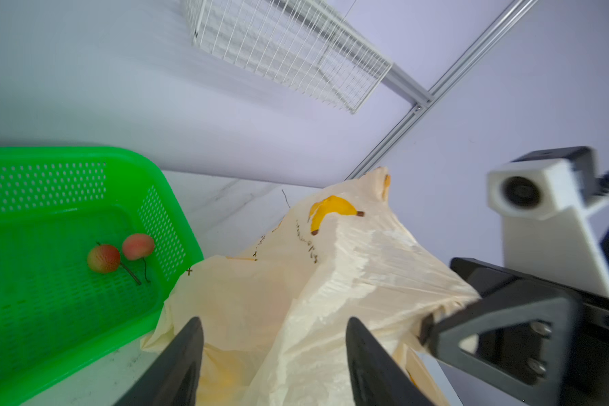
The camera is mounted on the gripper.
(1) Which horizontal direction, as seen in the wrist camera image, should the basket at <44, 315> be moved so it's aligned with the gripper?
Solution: right
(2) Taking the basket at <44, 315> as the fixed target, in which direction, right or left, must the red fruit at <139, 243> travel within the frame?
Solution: left
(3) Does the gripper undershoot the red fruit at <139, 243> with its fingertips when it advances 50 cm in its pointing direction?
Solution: No.
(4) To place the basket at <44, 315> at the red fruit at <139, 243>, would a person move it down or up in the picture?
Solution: up
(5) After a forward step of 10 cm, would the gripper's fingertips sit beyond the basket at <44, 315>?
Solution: No.
